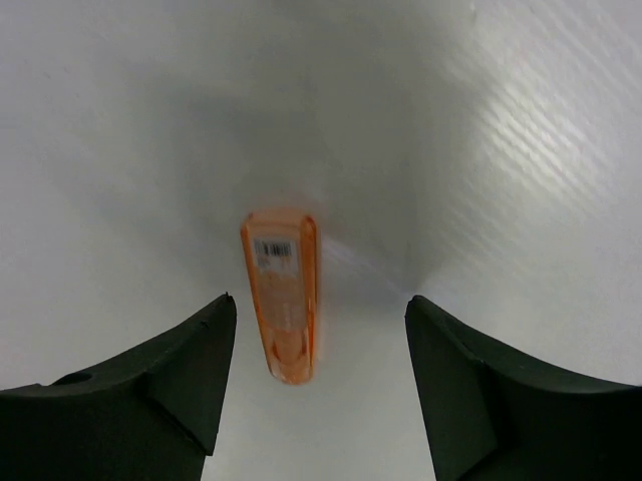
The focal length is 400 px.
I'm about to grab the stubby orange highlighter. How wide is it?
The physical width of the stubby orange highlighter comes out to 2.4 centimetres.
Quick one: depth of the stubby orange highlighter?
The camera is separated from the stubby orange highlighter by 13.7 centimetres.
